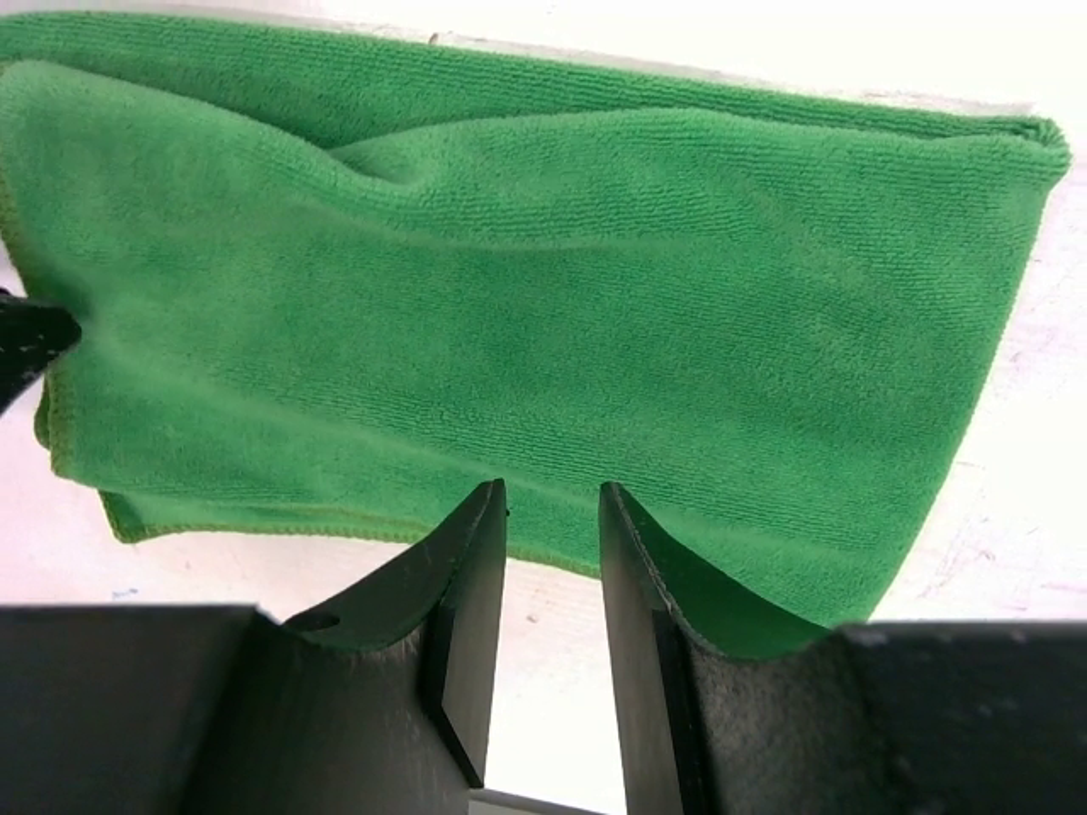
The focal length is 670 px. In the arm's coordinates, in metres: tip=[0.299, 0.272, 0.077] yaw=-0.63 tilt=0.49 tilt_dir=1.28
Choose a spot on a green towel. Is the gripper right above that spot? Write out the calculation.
Green towel: pixel (371, 275)
Spot straight below the gripper: (584, 408)
Gap right in the image: about -0.059 m
Gap up in the image: about 0.039 m
Image right, in the arm's axes = (cos(yaw), sin(yaw)) = (cos(-0.63), sin(-0.63)) = (0.808, -0.589)
Image up, in the arm's axes = (-sin(yaw), cos(yaw)) = (0.589, 0.808)
Move = gap right * image right + gap up * image up = -0.059 * (0.808, -0.589) + 0.039 * (0.589, 0.808) = (-0.025, 0.066) m
Target = tip + move = (0.299, 0.272) + (-0.025, 0.066) = (0.274, 0.338) m
Length of the move = sqrt((-0.025)^2 + 0.066^2) = 0.071 m
Lined up (within 0.02 m)? 0.071 >= 0.02, so no
